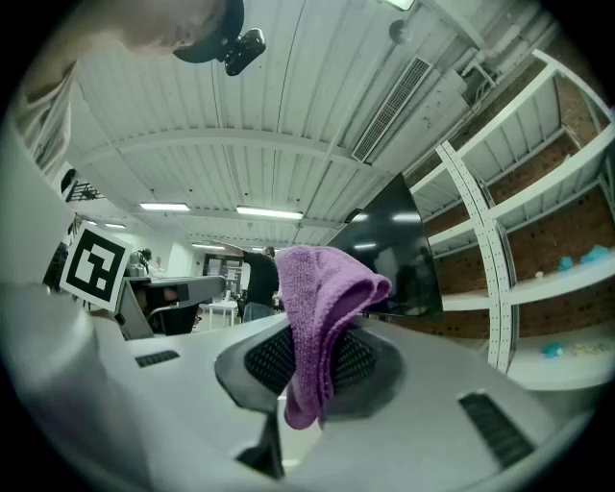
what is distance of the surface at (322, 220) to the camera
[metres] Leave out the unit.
3.60
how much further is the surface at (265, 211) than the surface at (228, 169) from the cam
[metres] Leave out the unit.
0.54
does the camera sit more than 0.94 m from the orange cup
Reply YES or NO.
not found
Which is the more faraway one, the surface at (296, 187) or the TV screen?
surface at (296, 187)
